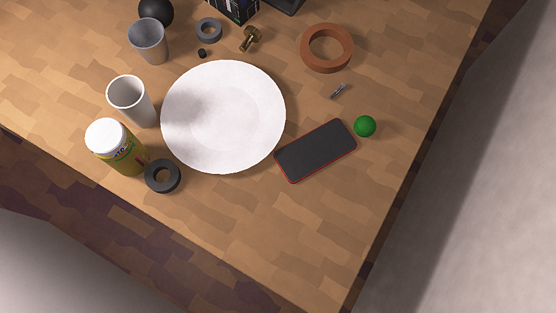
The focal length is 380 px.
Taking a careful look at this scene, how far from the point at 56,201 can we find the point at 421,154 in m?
1.402

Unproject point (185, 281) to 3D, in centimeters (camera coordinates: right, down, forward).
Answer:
(-32.5, 43.8, 134.5)

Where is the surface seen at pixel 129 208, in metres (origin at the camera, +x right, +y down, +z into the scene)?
(-0.552, 0.195, 1.428)

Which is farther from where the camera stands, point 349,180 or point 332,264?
point 349,180

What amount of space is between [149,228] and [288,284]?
887 millimetres

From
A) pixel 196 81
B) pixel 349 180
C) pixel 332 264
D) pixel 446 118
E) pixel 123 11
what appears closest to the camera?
pixel 332 264

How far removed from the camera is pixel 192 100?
0.775 meters

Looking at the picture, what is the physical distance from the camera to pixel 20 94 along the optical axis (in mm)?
786

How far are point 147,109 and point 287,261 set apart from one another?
37.3 cm

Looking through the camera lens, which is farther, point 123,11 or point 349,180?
point 123,11

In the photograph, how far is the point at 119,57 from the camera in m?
0.814

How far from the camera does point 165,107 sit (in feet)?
2.473

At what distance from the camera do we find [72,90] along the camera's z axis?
789mm

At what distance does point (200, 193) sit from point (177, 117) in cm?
15.9

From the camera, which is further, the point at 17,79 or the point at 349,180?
the point at 17,79

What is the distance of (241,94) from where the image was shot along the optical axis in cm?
78.1

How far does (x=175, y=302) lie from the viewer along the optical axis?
52.09 inches

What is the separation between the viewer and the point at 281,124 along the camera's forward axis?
742 mm

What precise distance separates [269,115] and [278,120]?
0.024 meters

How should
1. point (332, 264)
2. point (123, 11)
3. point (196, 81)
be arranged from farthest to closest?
1. point (123, 11)
2. point (196, 81)
3. point (332, 264)

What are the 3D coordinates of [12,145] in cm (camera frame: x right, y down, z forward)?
(-104.3, -4.5, 151.1)

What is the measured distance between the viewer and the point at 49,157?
149.4cm

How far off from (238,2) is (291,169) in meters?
0.351
